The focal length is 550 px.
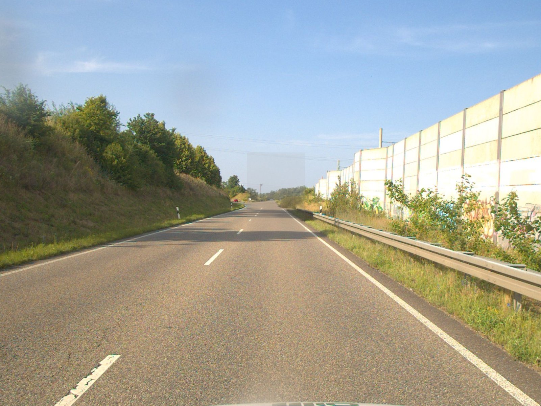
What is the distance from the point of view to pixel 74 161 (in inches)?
1446

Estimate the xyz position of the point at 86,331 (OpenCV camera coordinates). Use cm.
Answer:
(-213, 142, 642)

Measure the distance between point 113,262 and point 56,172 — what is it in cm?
1952

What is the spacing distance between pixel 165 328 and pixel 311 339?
1793 mm

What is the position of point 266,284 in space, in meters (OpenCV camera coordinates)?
(-0.07, 1.44, 10.14)

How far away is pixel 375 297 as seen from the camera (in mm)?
8743

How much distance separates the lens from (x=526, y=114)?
21.5 m

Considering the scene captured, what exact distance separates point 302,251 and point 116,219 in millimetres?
17732

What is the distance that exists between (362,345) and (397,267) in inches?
251

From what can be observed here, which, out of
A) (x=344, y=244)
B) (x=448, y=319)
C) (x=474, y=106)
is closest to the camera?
(x=448, y=319)

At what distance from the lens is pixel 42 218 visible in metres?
22.4

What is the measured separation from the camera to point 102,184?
3613 cm

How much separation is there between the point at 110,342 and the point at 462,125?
88.5ft

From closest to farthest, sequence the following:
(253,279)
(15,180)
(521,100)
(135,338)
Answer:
(135,338)
(253,279)
(521,100)
(15,180)

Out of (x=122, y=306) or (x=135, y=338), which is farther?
(x=122, y=306)

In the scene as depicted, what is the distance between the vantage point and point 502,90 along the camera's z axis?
23.9 m

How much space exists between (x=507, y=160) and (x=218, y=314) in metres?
19.4

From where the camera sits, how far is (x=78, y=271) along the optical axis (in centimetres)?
1160

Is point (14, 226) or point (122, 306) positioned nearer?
point (122, 306)

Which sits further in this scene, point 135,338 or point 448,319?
point 448,319

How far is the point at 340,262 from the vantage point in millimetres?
13880

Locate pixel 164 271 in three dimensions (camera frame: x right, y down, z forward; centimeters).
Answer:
(-225, 139, 1169)

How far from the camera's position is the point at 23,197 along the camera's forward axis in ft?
76.9
